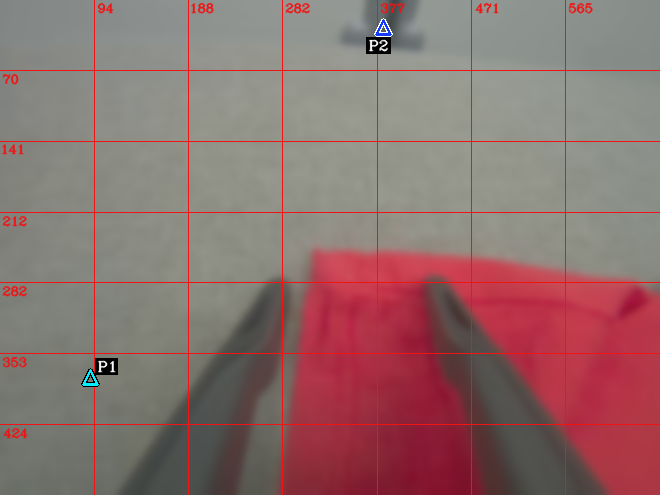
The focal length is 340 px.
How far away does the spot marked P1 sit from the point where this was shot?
I'd say 0.097 m.
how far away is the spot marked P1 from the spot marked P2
My estimate is 0.516 m.
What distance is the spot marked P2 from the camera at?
About 0.463 m.
